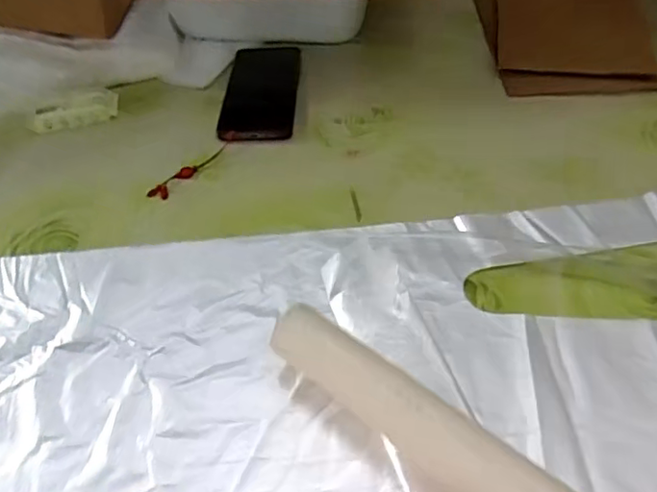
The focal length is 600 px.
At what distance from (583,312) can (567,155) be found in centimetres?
17.6

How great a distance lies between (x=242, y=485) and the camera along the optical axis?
1.220 feet

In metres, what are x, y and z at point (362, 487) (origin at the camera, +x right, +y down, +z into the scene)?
(0.021, 0.149, 0.369)

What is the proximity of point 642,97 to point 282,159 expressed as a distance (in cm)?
35.7

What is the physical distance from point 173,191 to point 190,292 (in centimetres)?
12.7

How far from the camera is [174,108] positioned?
64.1cm

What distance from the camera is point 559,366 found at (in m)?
0.410

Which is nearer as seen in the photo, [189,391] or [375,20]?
[189,391]

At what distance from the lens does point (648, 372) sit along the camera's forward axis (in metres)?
0.404

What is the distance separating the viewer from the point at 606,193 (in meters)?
0.524

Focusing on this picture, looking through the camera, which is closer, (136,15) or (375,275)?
(375,275)

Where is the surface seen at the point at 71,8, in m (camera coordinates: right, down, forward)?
(-0.324, -0.300, 0.740)

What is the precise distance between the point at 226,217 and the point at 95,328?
0.145m

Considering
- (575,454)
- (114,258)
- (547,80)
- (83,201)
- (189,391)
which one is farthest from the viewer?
(547,80)

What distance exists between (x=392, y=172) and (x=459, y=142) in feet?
0.242

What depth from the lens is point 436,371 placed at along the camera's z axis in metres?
0.395

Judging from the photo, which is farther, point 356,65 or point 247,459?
point 356,65

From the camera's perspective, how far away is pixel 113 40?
68.3 centimetres

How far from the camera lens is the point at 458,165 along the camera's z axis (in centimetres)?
55.6

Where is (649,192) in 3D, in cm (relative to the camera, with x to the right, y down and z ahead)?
(27.1, -4.5, 51.7)

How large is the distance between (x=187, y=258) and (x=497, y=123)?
0.326 meters

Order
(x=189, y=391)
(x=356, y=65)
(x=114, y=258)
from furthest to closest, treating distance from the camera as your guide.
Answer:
(x=356, y=65) → (x=114, y=258) → (x=189, y=391)

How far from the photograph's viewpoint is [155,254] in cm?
50.3
